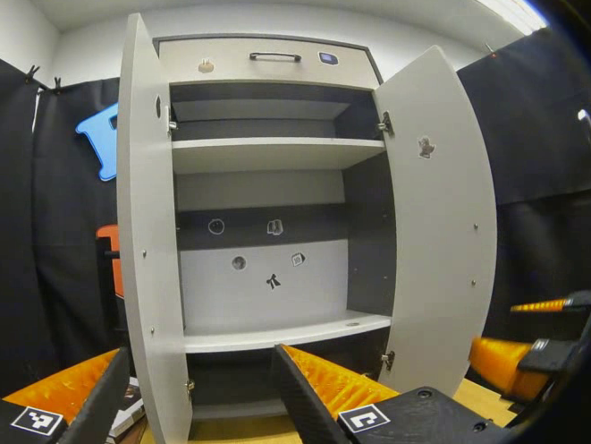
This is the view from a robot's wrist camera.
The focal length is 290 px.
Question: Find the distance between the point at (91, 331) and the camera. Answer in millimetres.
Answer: approx. 766 millimeters

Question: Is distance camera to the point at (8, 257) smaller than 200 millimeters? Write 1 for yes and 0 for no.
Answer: 0

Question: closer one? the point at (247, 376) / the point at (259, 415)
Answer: the point at (259, 415)

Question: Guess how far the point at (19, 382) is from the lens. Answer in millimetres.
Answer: approx. 440 millimeters

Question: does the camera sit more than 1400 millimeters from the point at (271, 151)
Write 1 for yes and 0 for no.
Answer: 0

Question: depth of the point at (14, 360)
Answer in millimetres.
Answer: approx. 460 millimeters

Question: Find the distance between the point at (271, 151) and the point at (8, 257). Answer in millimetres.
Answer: approx. 876 millimeters

